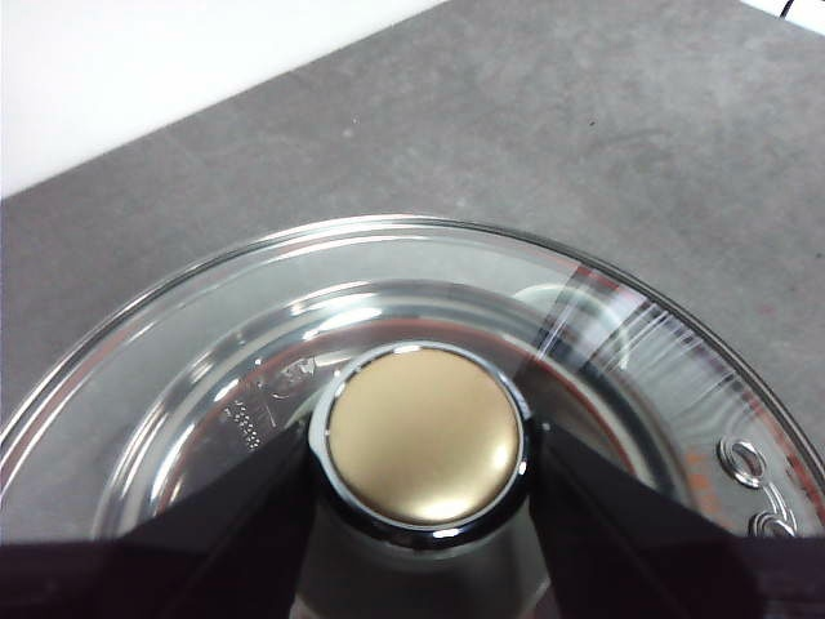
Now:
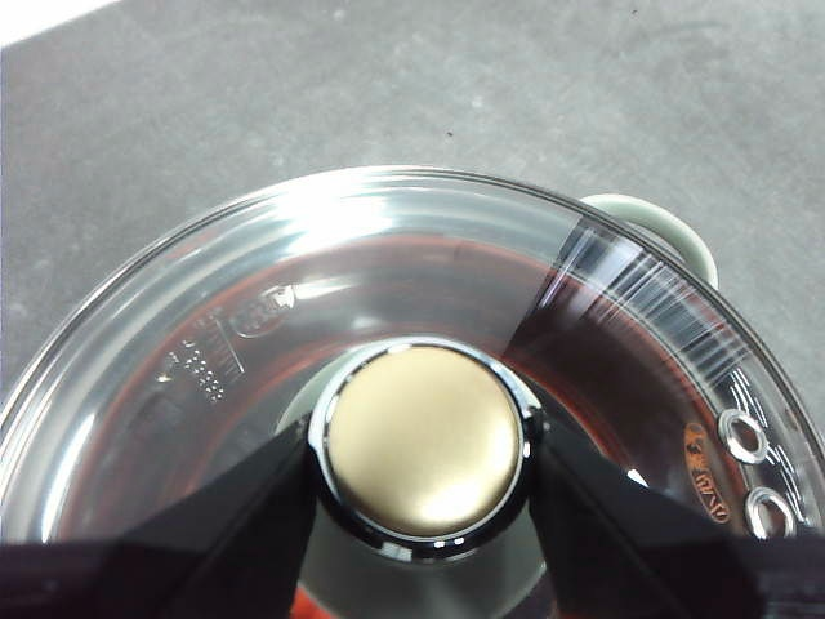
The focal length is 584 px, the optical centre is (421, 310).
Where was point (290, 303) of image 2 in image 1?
[312, 371]
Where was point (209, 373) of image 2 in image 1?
[250, 426]
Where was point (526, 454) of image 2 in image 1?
moved
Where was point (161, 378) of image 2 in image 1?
[218, 424]
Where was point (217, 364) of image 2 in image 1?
[256, 418]
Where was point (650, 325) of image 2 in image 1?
[576, 379]
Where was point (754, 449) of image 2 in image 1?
moved
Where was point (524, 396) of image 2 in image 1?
moved
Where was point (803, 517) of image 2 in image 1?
hidden
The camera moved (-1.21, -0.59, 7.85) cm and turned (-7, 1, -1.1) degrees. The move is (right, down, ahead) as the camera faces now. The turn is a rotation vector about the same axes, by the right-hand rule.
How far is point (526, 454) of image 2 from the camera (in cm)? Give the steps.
In image 1: it moved, so can't triangulate
Estimated depth ≈ 11.3 cm
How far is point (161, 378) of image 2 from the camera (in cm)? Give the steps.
In image 1: (218, 424)
Lens distortion: small
Without the rotation = (218, 424) rotated by (7, -1, 1.1) degrees = (208, 348)
Parallax in x = 208 - 161 = 47 px
Pixels from centre = 208 - 421 = -213 px
Depth = (focal length · move right - pixels from centre · move ahead) / parallax = (584 · (-1.21) - (-213) · 7.85) / 47 = (-706.64 - (-1672.05)) / 47 = 965.41 / 47 = 20.5 cm
